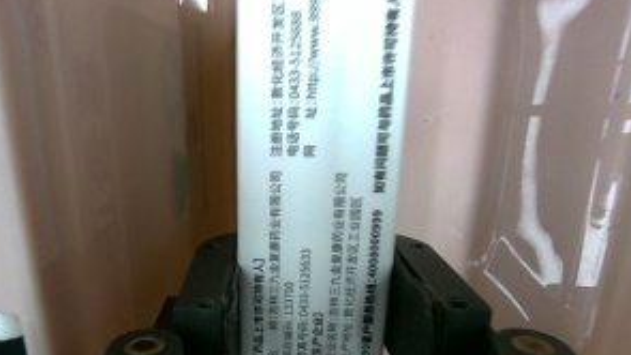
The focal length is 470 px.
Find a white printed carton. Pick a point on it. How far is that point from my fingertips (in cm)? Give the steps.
Where the fingertips would meet: at (305, 276), depth: about 11.2 cm
White printed carton: at (319, 146), depth: about 7.7 cm
Ahead = object depth - fingertip depth = 7.7 - 11.2 = -3.5 cm
Right of the fingertips: about 0.0 cm
Down from the fingertips: about -2.4 cm
Total distance = sqrt(ahead^2 + right^2 + down^2) = sqrt((-3.5)^2 + 0.0^2 + (-2.4)^2) = 4.2 cm
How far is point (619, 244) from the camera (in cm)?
16.8
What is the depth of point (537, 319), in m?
0.181
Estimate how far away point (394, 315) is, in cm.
8.5
